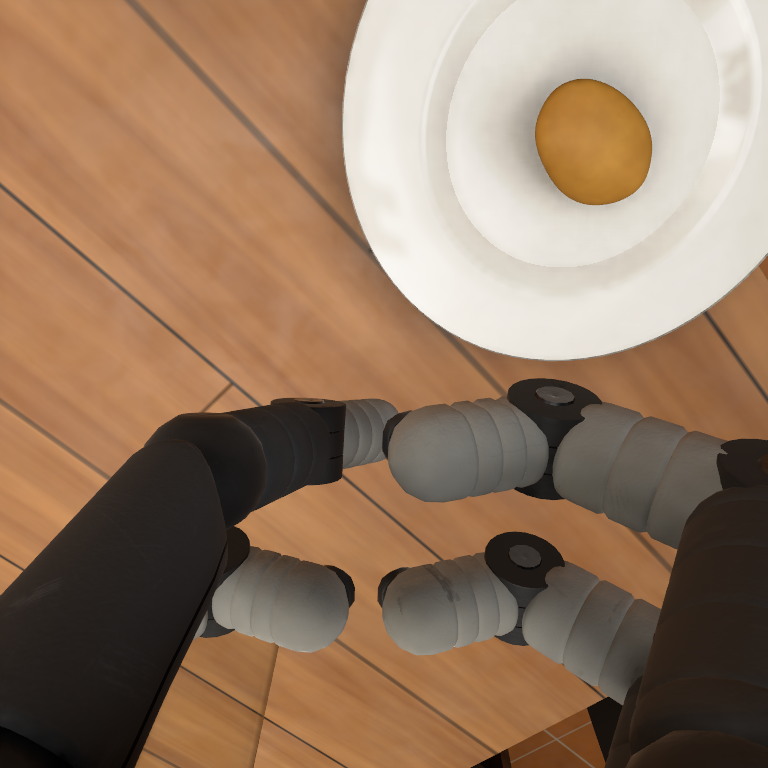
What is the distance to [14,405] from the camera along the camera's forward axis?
0.38 meters

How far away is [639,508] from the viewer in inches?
3.16

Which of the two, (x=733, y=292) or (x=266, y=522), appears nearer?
(x=733, y=292)

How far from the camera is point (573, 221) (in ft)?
1.03

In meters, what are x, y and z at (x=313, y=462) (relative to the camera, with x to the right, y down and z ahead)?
(-0.013, 0.015, 0.101)

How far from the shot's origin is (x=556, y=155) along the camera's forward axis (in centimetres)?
26.7

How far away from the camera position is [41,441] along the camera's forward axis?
390 millimetres

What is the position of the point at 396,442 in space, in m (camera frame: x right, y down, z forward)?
(0.002, 0.010, 0.087)

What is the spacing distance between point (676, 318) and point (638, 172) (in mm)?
101

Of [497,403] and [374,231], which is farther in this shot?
[374,231]

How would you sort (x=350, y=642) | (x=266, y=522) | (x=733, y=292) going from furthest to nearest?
(x=350, y=642), (x=266, y=522), (x=733, y=292)

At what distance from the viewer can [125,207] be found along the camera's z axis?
319 millimetres

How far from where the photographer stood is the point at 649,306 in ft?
1.07

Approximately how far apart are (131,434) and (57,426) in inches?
2.05

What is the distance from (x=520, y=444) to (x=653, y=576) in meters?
0.43

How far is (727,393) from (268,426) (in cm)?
37.8

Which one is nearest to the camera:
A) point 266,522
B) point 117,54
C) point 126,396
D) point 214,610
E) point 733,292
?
point 214,610

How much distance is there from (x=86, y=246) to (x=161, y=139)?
0.270ft

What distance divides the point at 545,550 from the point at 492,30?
0.888 feet

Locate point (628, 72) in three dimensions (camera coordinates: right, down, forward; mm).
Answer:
(129, -164, 282)

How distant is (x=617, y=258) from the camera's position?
32.3 centimetres

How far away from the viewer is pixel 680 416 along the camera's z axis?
0.38 meters
